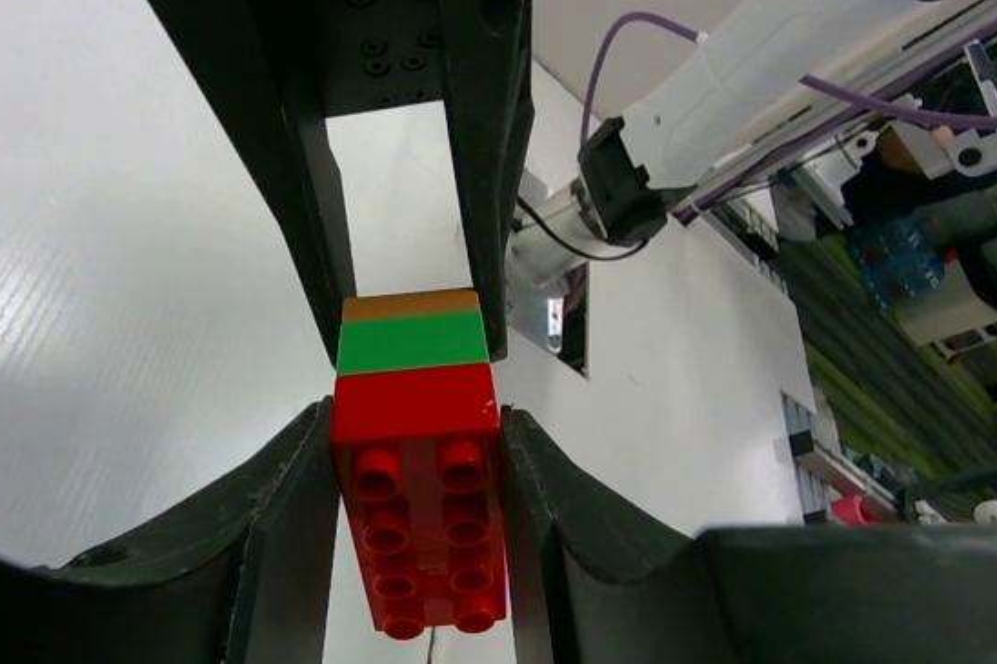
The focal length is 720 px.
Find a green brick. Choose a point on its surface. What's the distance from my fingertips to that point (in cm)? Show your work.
Where the fingertips would meet: pixel (420, 424), depth ≈ 14.9 cm
Green brick: pixel (439, 339), depth ≈ 15.3 cm
Ahead = object depth - fingertip depth = 15.3 - 14.9 = 0.4 cm
Right of the fingertips ≈ 0.4 cm
Down from the fingertips ≈ -1.8 cm
Straight-line distance = √(ahead² + right² + down²) = √(0.4² + 0.4² + (-1.8)²) = 1.9 cm
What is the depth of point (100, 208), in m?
0.399
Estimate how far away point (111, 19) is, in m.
0.458
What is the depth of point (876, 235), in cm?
432.7
